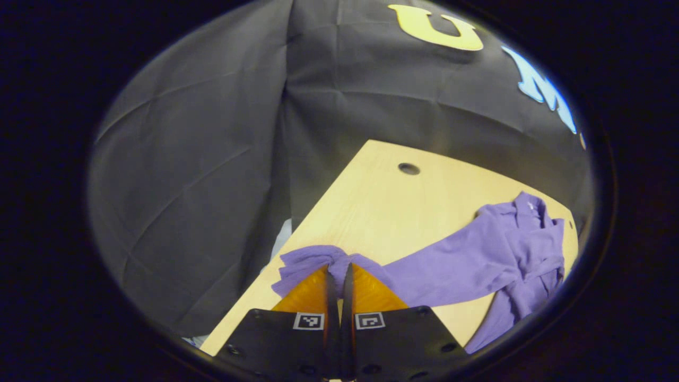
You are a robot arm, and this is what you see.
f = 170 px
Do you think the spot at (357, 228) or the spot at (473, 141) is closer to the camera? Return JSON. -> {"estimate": "spot at (357, 228)"}
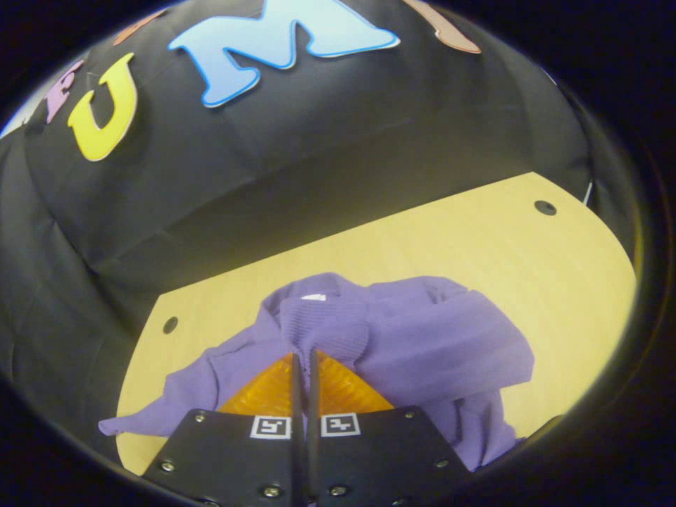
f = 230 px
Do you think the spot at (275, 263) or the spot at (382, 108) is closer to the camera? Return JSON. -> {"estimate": "spot at (382, 108)"}
